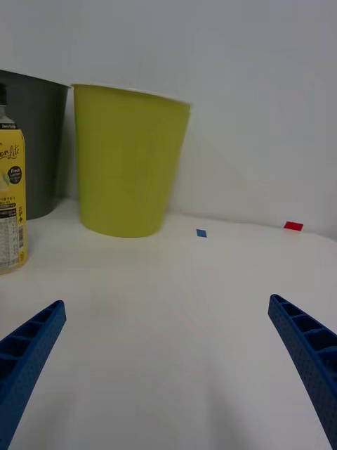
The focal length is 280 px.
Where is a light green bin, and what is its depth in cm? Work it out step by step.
Pixel: (130, 162)
Edge pixels: (112, 235), (132, 91)
Size in the image = √((132 − 112)² + (235 − 91)²) = 145 px
Real size ≈ 22.6 cm
Depth = focal length × real size / size in the image = 280 × 22.6 / 145 = 43.6 cm
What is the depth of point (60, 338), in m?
0.248
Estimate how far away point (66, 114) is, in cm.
53.1
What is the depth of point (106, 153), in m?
0.413
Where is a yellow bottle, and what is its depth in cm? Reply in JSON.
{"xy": [10, 204], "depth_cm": 30.0}
